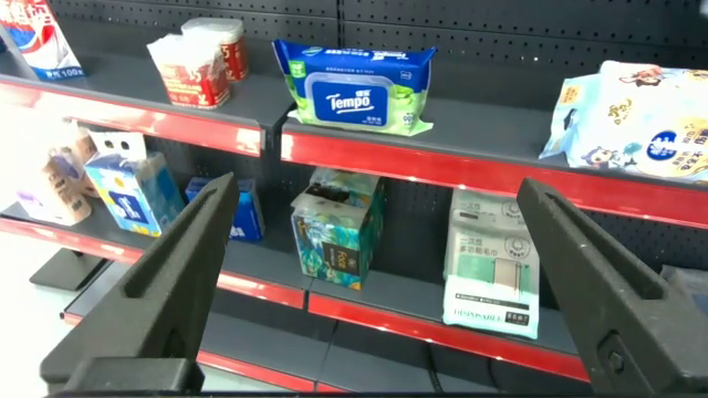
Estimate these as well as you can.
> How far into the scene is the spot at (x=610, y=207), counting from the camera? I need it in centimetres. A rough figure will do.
Approximately 43 cm
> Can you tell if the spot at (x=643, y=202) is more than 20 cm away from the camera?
Yes
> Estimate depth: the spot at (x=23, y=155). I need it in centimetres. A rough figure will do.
Approximately 74 cm
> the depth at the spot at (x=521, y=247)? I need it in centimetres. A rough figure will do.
Approximately 73 cm
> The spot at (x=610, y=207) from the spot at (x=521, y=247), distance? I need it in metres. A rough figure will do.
Approximately 0.31 m
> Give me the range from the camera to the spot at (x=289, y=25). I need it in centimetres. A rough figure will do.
Approximately 68 cm
